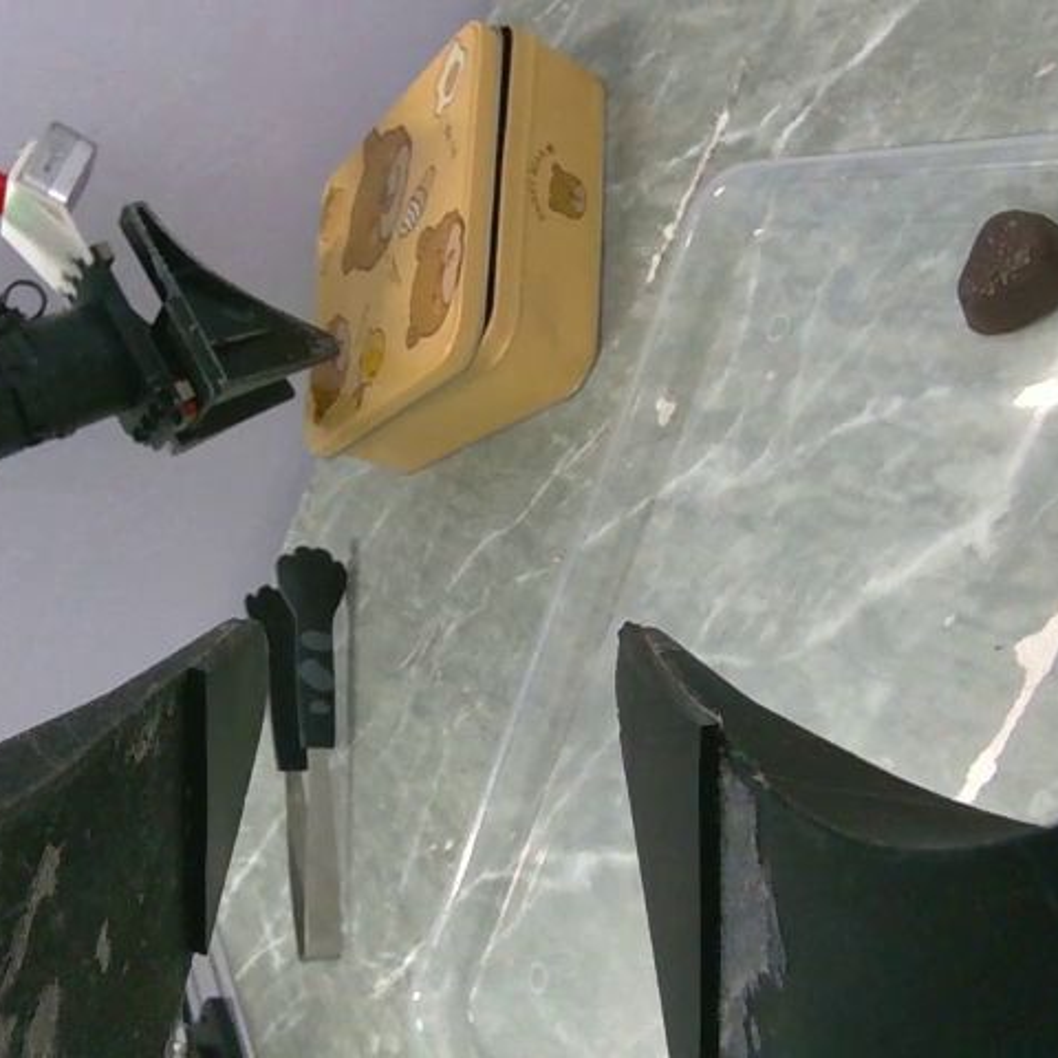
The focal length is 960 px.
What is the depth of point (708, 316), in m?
0.382
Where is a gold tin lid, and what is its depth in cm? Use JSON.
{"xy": [404, 230], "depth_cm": 48.4}
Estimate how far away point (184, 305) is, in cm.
44.5
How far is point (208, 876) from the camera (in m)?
0.118
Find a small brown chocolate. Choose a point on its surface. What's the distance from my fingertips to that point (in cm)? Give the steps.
Where the fingertips would meet: at (440, 645), depth ≈ 14.9 cm
Small brown chocolate: at (1028, 263), depth ≈ 25.9 cm
Ahead = object depth − fingertip depth = 25.9 − 14.9 = 11.0 cm
Right of the fingertips ≈ 15.6 cm
Down from the fingertips ≈ -9.0 cm
Straight-line distance = √(ahead² + right² + down²) = √(11.0² + 15.6² + (-9.0)²) = 21.1 cm
